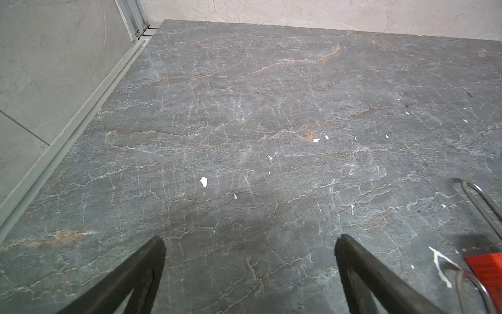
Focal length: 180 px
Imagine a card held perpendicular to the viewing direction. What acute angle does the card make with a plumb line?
58 deg
